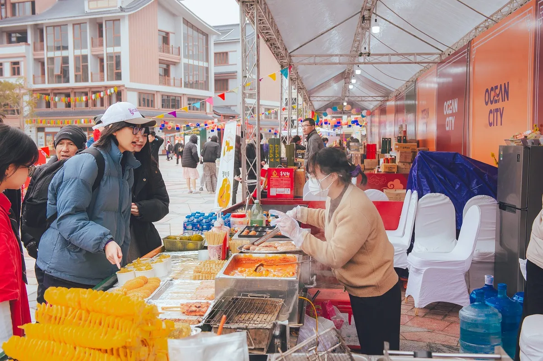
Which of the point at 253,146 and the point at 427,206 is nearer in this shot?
the point at 427,206

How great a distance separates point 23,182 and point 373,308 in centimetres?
201

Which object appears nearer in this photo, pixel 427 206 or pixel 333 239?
pixel 333 239

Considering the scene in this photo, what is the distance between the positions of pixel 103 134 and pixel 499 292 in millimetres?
3408

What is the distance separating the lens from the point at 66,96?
35.4 m

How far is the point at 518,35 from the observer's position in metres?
6.25

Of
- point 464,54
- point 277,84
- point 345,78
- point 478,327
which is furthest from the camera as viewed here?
point 277,84

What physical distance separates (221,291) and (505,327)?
2776 millimetres

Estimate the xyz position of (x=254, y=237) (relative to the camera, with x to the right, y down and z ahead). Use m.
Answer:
(-0.14, 0.46, 3.48)

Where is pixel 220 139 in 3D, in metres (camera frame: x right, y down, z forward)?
(-3.63, -2.92, 30.30)

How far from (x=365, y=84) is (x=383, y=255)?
19248 mm

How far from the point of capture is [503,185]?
4648 mm

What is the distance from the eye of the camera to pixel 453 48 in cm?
1001

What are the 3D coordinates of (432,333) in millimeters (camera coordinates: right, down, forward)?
(1590, 1514, 4238)

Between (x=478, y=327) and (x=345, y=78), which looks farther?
(x=345, y=78)

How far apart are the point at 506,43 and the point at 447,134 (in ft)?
12.4

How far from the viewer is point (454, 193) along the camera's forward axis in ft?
18.8

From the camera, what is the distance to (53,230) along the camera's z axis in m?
2.51

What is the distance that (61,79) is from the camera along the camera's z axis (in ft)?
116

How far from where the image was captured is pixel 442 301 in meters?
4.85

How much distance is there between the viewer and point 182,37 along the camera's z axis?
120 feet

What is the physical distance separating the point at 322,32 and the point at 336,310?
29.3ft

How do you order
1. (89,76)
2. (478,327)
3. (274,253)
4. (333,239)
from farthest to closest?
(89,76) → (478,327) → (274,253) → (333,239)
